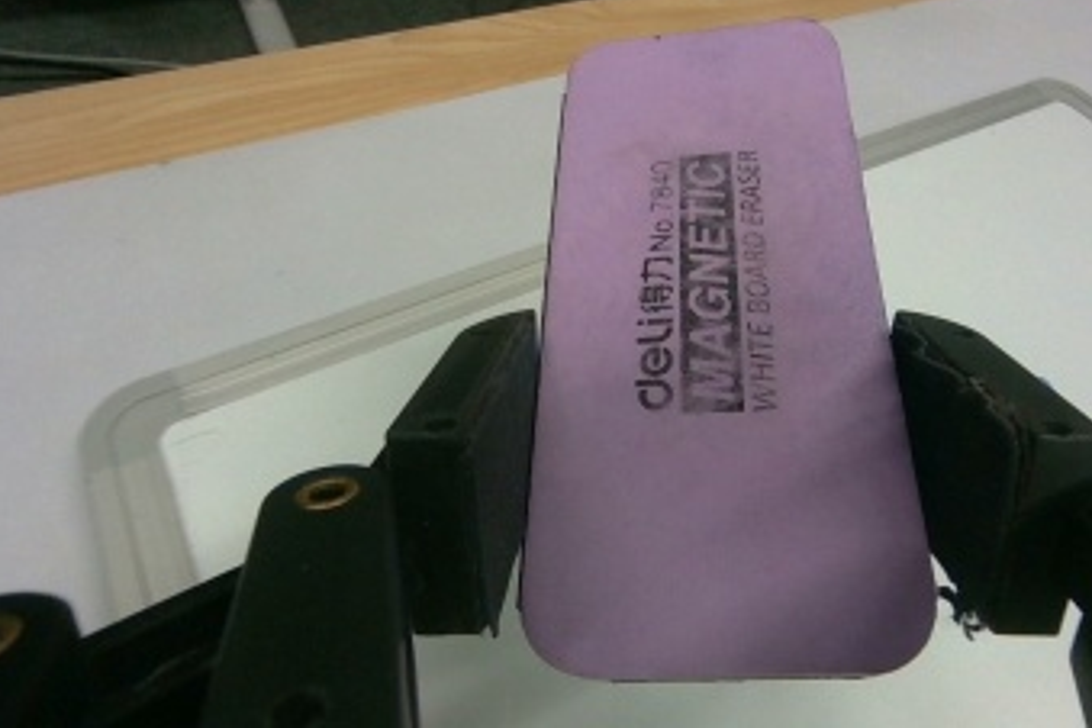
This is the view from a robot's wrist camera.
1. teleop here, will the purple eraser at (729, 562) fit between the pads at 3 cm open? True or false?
False.
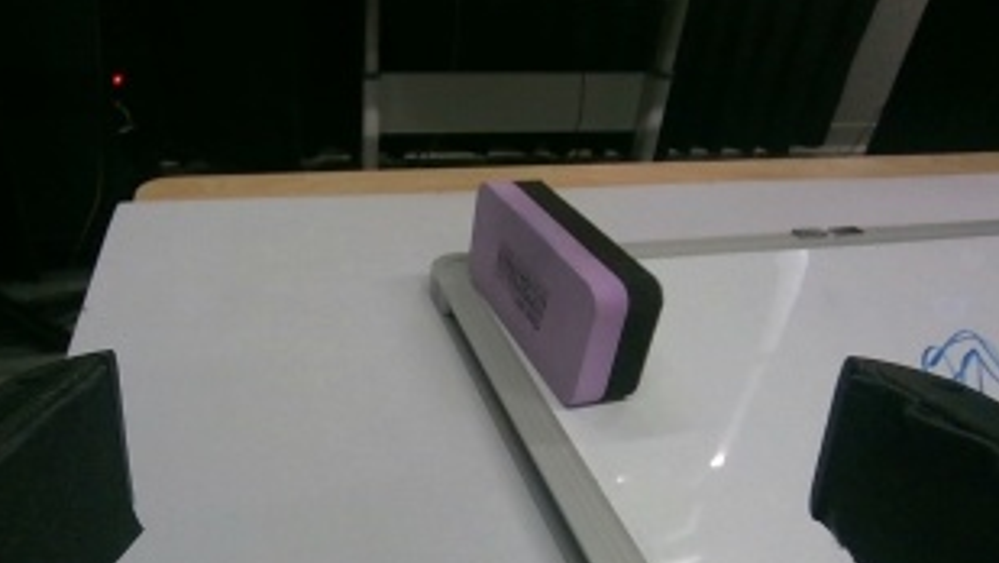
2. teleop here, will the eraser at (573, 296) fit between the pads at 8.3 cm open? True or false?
True.
